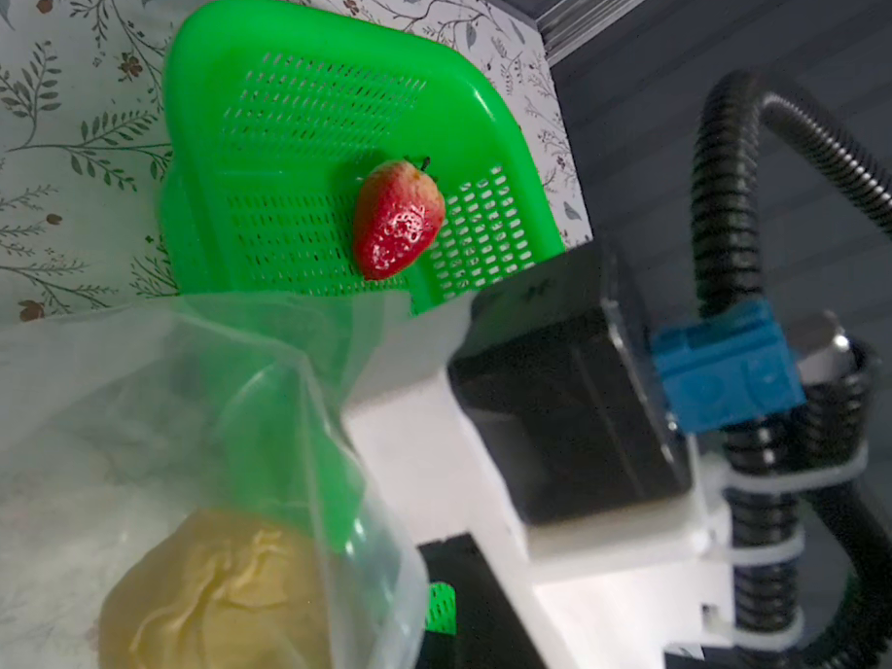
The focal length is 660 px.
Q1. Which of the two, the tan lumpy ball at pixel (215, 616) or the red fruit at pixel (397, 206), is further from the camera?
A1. The red fruit is deeper.

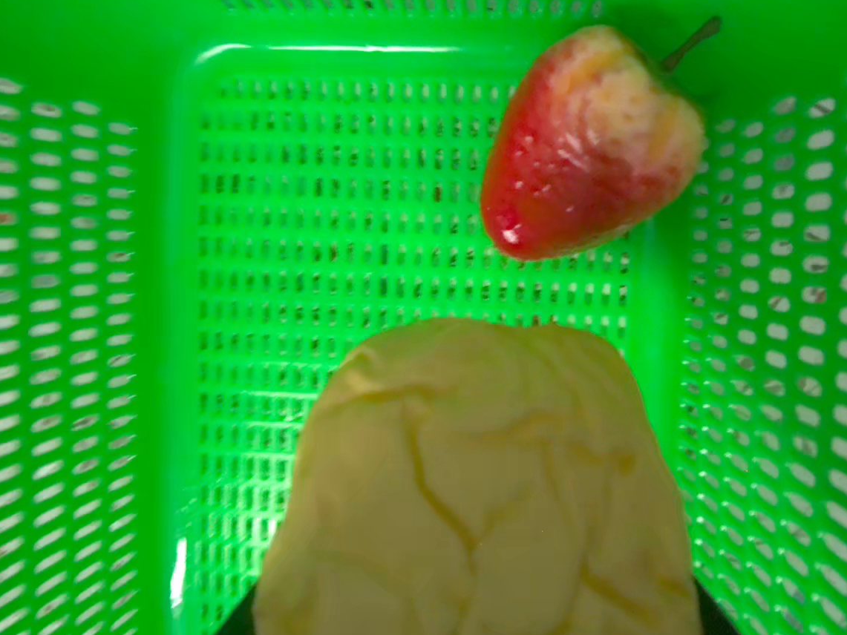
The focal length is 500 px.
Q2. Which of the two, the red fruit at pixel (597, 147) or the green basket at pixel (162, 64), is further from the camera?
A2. The green basket is deeper.

